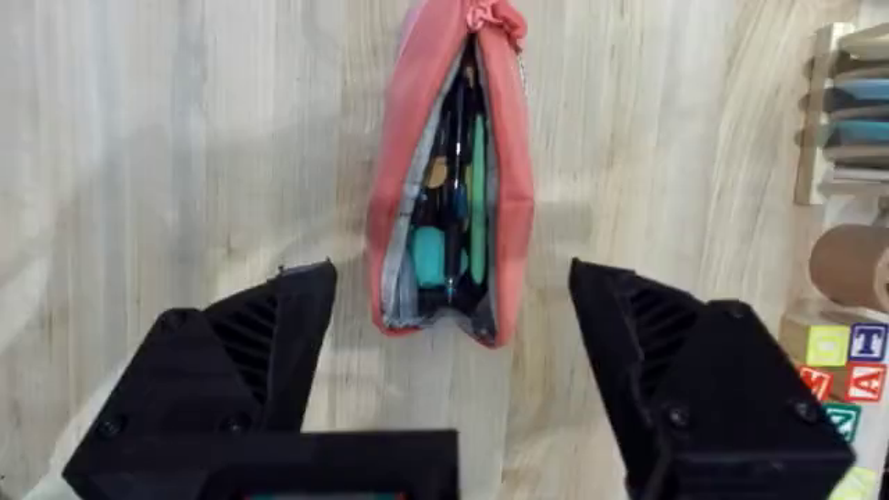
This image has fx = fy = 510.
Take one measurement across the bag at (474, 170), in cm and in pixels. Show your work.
Real size ≈ 8.9 cm
Edge pixels: (376, 159), (531, 177)
Apparent size = √((531 - 376)² + (177 - 159)²) = 156 px
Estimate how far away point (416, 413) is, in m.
0.386
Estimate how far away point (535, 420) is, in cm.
39.1
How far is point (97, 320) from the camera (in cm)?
36.5
